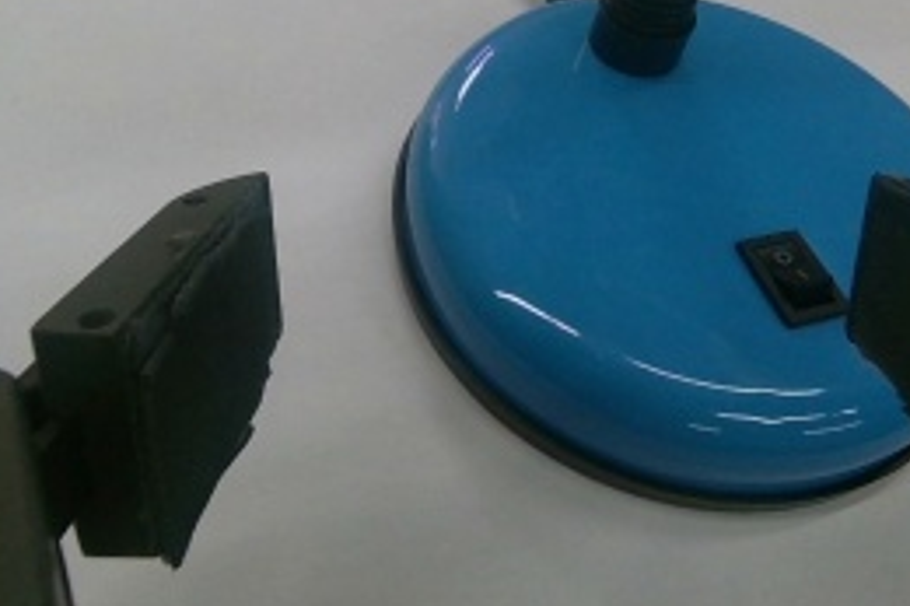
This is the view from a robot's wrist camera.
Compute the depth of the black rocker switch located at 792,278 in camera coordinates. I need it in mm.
Looks like 153mm.
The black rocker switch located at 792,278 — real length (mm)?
20mm, roughly.
